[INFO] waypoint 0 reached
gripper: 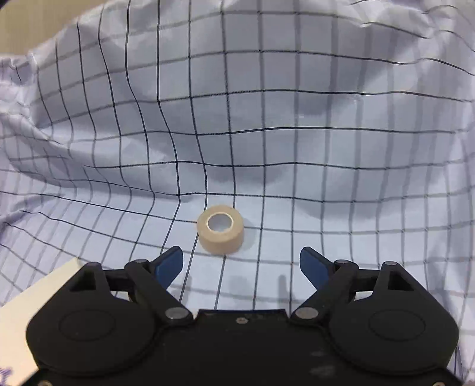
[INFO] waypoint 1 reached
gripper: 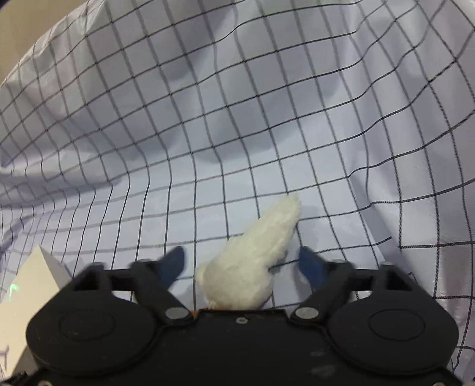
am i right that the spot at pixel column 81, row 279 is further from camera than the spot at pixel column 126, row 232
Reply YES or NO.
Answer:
NO
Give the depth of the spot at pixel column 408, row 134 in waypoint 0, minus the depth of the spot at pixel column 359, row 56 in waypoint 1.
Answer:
-1.0 inches
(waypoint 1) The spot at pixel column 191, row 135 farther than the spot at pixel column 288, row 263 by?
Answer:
1.8 inches
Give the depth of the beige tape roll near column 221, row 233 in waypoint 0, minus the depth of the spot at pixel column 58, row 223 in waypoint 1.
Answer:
-2.2 inches
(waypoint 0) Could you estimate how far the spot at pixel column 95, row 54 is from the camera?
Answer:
5.7 inches
